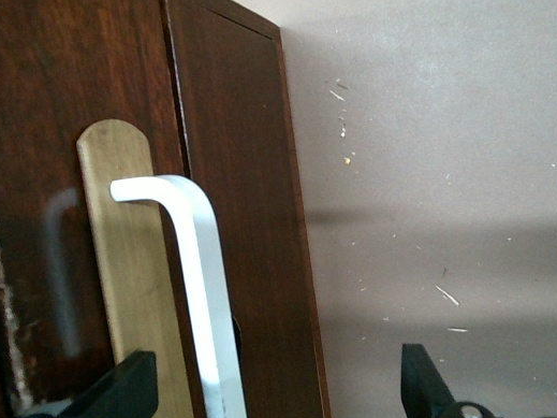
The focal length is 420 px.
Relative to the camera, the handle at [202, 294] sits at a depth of 13.1 centimetres.
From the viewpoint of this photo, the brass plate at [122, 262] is 14.4 centimetres away.
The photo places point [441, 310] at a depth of 25.1 centimetres.
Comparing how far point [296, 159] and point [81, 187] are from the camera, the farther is point [296, 159].
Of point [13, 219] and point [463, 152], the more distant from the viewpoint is point [463, 152].
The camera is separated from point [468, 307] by 24.4 centimetres.
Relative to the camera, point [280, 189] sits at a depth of 25.5 centimetres.
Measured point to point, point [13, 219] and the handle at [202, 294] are 5.5 centimetres apart.
